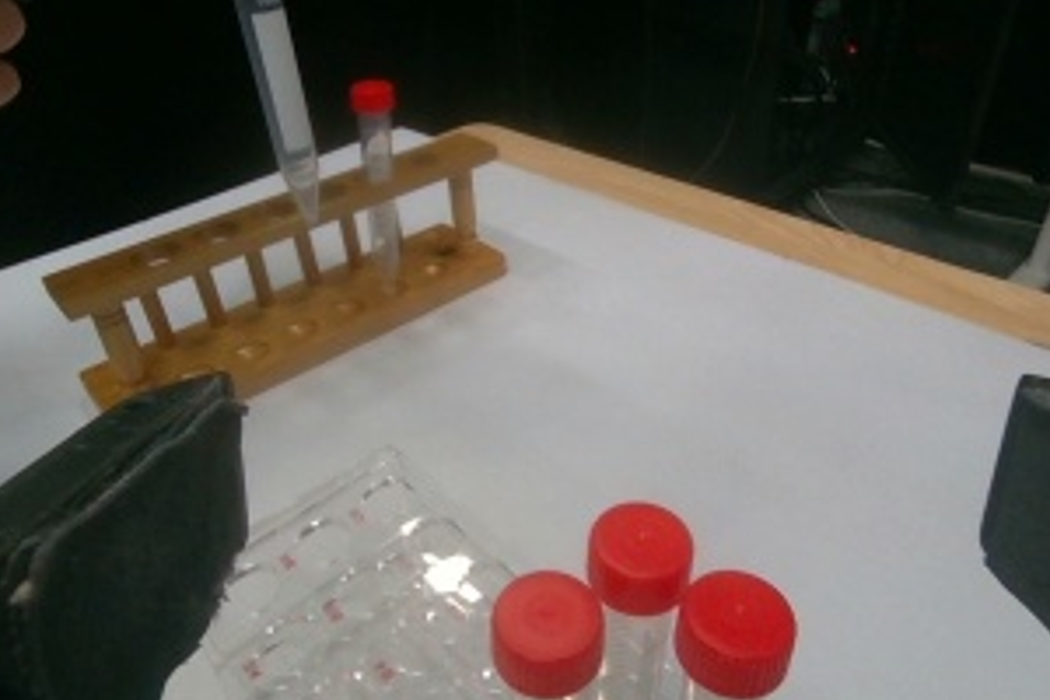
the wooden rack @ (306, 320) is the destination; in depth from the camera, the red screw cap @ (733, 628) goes farther
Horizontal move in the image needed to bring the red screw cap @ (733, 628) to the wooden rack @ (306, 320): left.
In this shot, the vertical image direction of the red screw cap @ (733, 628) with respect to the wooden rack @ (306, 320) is down.
